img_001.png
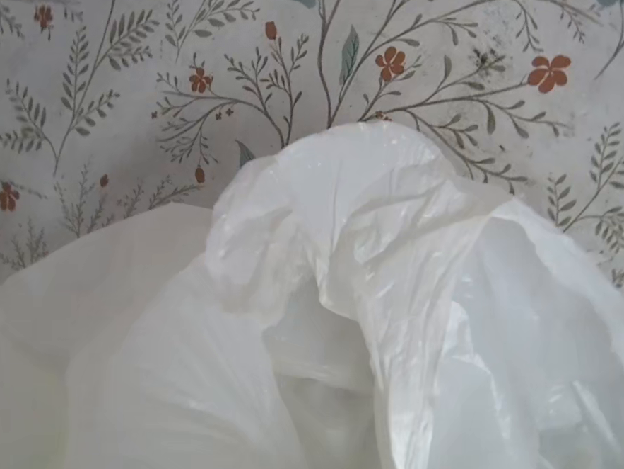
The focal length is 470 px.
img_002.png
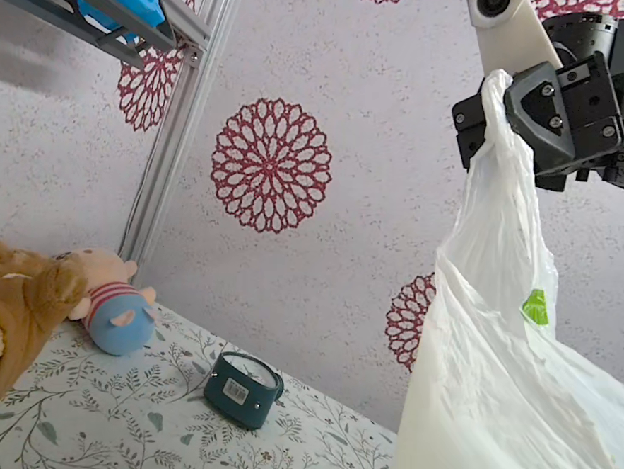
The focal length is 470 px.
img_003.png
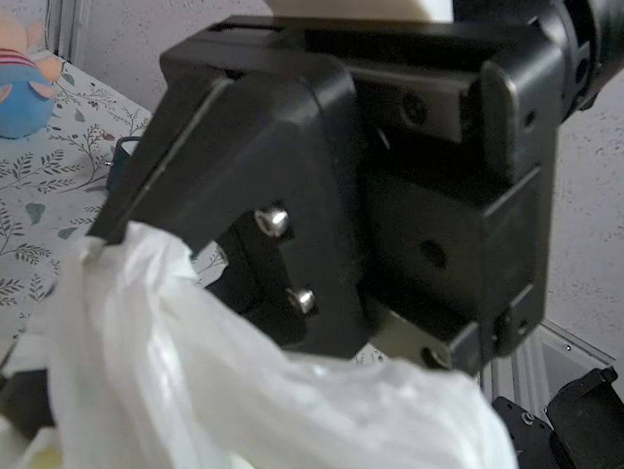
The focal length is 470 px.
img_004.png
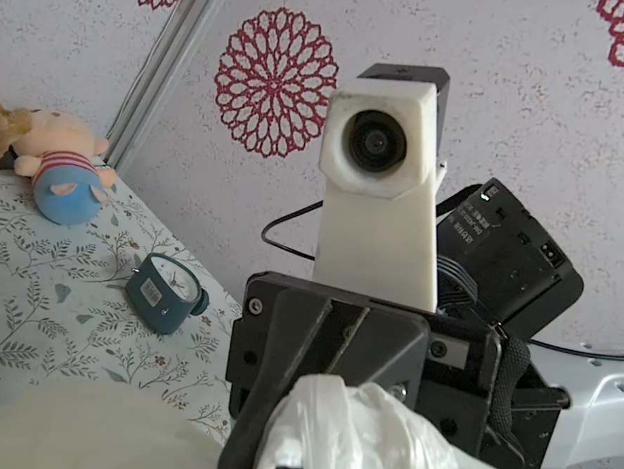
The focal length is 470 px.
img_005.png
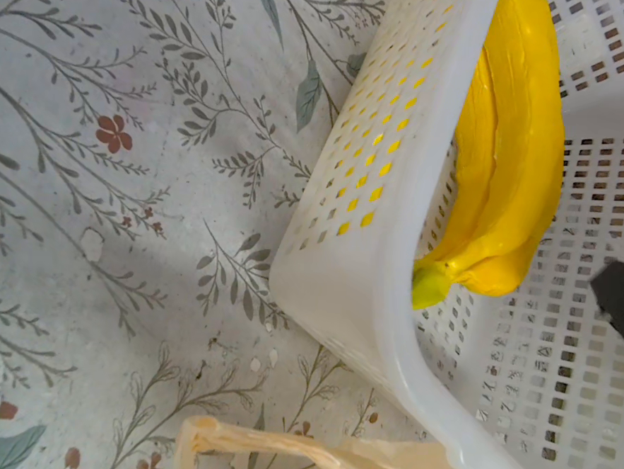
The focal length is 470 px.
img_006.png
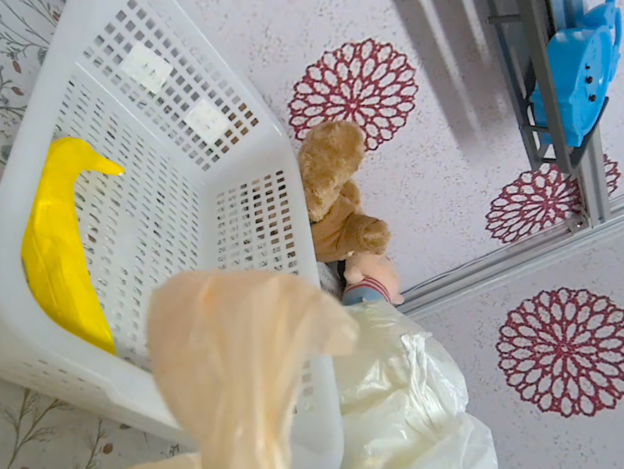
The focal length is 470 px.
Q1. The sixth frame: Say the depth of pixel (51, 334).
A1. About 159 mm.

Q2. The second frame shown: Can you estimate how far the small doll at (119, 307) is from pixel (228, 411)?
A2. The distance is about 178 mm.

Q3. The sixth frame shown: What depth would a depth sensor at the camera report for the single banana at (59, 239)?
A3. Roughly 252 mm.

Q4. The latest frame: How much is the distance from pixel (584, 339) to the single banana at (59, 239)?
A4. That's roughly 840 mm.

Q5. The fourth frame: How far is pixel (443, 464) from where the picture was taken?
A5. It's roughly 120 mm from the lens.

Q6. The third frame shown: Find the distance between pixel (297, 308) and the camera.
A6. 108 mm or so.

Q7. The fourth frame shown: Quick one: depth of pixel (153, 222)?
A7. Somewhere near 738 mm.

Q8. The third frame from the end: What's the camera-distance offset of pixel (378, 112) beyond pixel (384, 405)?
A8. Close to 34 mm.

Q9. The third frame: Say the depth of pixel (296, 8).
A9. It's 110 mm away.

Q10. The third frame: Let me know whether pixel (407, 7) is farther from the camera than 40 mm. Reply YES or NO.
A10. YES

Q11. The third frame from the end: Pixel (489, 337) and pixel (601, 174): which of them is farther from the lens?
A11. That's pixel (601, 174).

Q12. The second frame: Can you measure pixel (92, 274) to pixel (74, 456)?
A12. roughly 238 mm

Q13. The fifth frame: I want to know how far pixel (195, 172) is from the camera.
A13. Roughly 204 mm.

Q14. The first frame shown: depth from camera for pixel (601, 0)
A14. That's 241 mm.

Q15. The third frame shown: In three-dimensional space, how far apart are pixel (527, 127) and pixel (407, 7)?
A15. Roughly 31 mm in a straight line.

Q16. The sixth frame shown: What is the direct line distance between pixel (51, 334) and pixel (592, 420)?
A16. It's about 835 mm.

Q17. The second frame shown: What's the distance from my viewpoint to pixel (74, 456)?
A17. It's about 393 mm away.

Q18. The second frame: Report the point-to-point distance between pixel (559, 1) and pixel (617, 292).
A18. It's about 413 mm.

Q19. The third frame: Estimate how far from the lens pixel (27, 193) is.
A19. Somewhere near 467 mm.

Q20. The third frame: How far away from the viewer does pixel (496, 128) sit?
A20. Its depth is about 85 mm.

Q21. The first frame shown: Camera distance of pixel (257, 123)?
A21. Looks like 265 mm.

